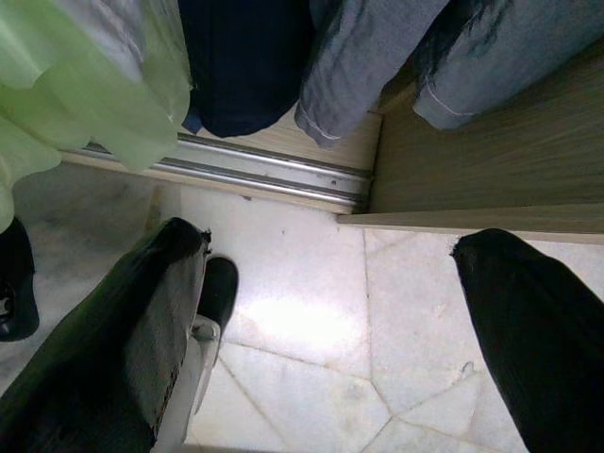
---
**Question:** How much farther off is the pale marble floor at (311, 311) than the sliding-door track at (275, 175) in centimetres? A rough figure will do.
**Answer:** 9 cm.

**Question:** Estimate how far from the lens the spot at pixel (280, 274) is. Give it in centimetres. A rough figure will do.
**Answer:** 65 cm.

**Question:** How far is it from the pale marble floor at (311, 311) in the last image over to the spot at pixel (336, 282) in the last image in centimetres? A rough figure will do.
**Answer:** 7 cm.

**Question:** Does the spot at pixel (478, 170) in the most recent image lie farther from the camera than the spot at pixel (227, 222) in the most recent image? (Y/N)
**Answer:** N.

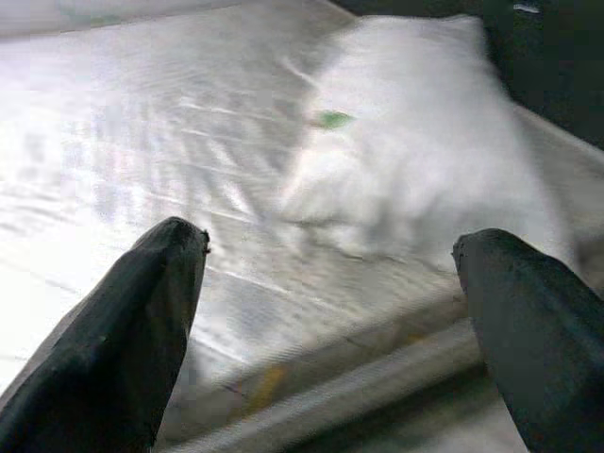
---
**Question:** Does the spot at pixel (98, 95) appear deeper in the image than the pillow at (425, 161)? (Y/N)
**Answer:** Y.

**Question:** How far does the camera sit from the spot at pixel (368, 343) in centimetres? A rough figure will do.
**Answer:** 45 cm.

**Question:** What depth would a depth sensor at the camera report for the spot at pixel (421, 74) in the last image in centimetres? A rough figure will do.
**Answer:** 54 cm.

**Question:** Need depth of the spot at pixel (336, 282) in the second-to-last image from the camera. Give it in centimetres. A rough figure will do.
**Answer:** 66 cm.

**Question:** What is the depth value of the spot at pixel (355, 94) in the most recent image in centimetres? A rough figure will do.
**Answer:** 54 cm.

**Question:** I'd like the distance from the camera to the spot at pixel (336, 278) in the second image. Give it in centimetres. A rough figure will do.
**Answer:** 50 cm.

